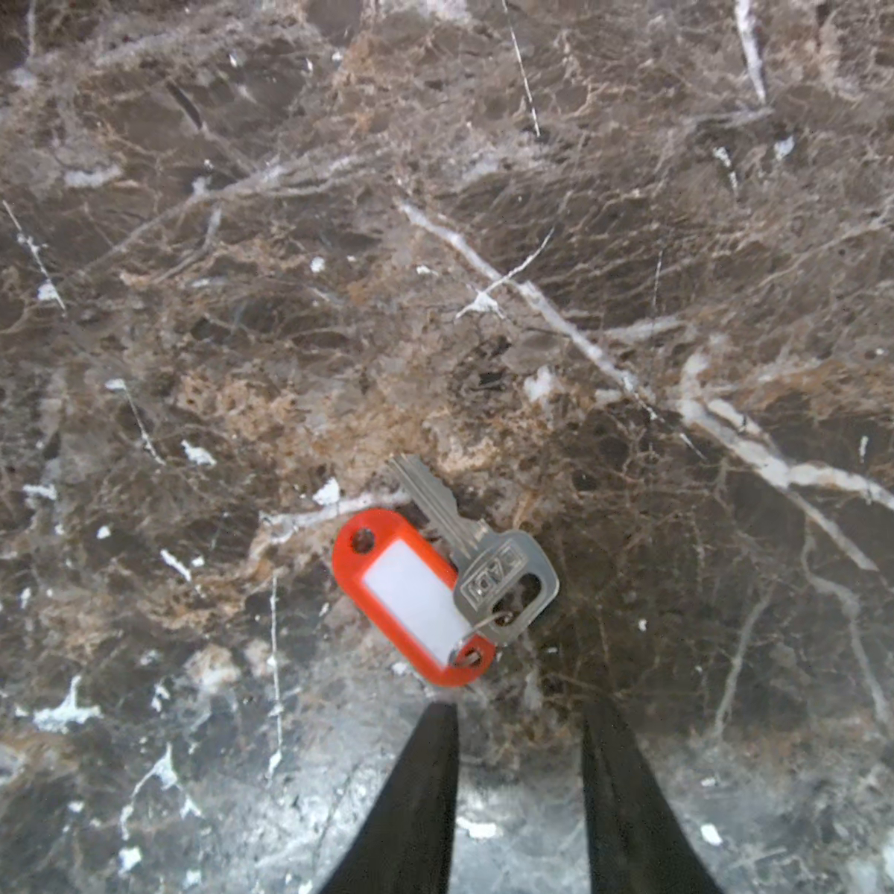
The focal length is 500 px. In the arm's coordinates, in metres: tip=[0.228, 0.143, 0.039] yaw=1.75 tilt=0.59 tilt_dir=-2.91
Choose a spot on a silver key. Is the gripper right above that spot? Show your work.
Silver key: pixel (495, 560)
Going straight down, the gripper lands at: (527, 676)
Error right in the image ~ -0.008 m
Error up in the image ~ 0.027 m
Image right, in the arm's axes = (cos(yaw), sin(yaw)) = (cos(1.75), sin(1.75)) = (-0.178, 0.984)
Image up, in the arm's axes = (-sin(yaw), cos(yaw)) = (-0.984, -0.178)
Move = error right * image right + error up * image up = -0.008 * (-0.178, 0.984) + 0.027 * (-0.984, -0.178) = (-0.025, -0.013) m
Goal = tip + move = (0.228, 0.143) + (-0.025, -0.013) = (0.203, 0.130) m
Distance to move = sqrt((-0.025)**2 + (-0.013)**2) = 0.028 m
Lined up (within 0.02 m)? 0.028 >= 0.02, so no
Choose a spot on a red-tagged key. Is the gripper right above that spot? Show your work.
Red-tagged key: pixel (396, 579)
Going straight down, the gripper lands at: (527, 676)
Error right in the image ~ -0.034 m
Error up in the image ~ 0.022 m
Image right, in the arm's axes = (cos(yaw), sin(yaw)) = (cos(1.75), sin(1.75)) = (-0.178, 0.984)
Image up, in the arm's axes = (-sin(yaw), cos(yaw)) = (-0.984, -0.178)
Move = error right * image right + error up * image up = -0.034 * (-0.178, 0.984) + 0.022 * (-0.984, -0.178) = (-0.016, -0.037) m
Goal = tip + move = (0.228, 0.143) + (-0.016, -0.037) = (0.212, 0.106) m
Distance to move = sqrt((-0.016)**2 + (-0.037)**2) = 0.040 m
Lined up (within 0.02 m)? 0.040 >= 0.02, so no
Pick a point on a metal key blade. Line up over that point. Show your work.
Metal key blade: pixel (426, 489)
Going straight down, the gripper lands at: (527, 676)
Error right in the image ~ -0.027 m
Error up in the image ~ 0.044 m
Image right, in the arm's axes = (cos(yaw), sin(yaw)) = (cos(1.75), sin(1.75)) = (-0.178, 0.984)
Image up, in the arm's axes = (-sin(yaw), cos(yaw)) = (-0.984, -0.178)
Move = error right * image right + error up * image up = -0.027 * (-0.178, 0.984) + 0.044 * (-0.984, -0.178) = (-0.038, -0.034) m
Goal = tip + move = (0.228, 0.143) + (-0.038, -0.034) = (0.190, 0.109) m
Distance to move = sqrt((-0.038)**2 + (-0.034)**2) = 0.051 m
Already lined up (within 0.02 m)? 0.051 >= 0.02, so no
